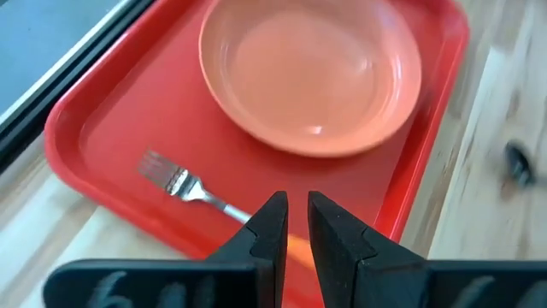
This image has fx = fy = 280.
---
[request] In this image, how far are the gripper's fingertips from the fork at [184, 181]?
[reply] Around 19.0 centimetres
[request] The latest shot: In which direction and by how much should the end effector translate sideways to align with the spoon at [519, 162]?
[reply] 27.9 centimetres to the right
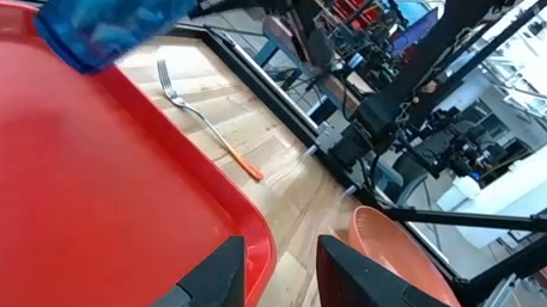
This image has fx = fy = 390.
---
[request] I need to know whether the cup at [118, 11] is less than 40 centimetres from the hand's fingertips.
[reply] Yes
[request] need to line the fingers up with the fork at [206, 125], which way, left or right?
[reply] Left
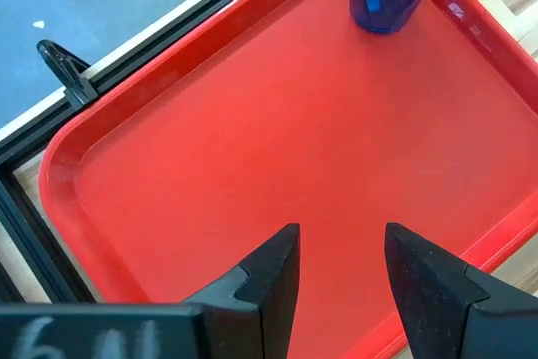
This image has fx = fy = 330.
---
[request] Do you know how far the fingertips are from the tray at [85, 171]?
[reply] Around 32.6 centimetres
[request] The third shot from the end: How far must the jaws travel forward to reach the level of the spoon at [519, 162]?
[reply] Around 20.7 centimetres
